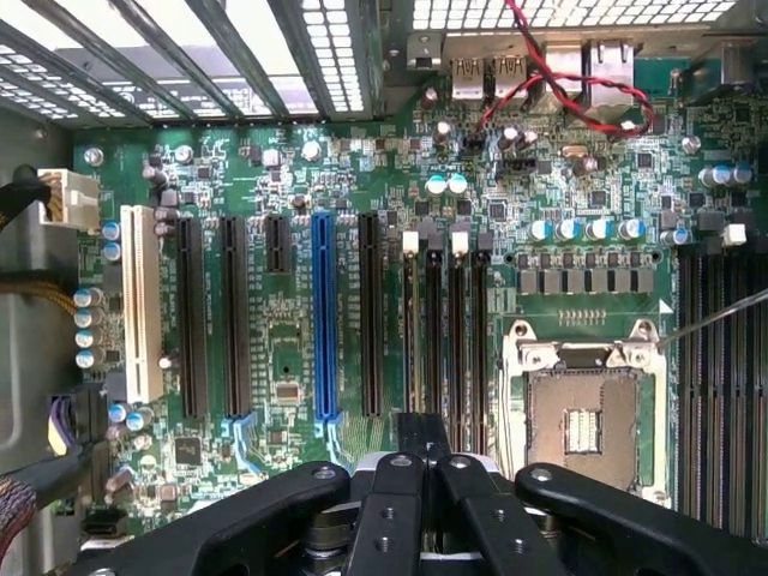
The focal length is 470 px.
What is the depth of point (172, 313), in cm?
21.7
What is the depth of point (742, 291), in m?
0.209
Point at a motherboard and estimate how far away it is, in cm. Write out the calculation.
Location: (305, 282)
Edges: (80, 311), (678, 282)
Size in the image = √((678 − 80)² + (311 − 282)²) = 599 px
True size ≈ 27.0 cm
Distance from the camera = focal length × true size / size in the image = 470 × 27.0 / 599 = 21.2 cm
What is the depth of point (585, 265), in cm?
21.3
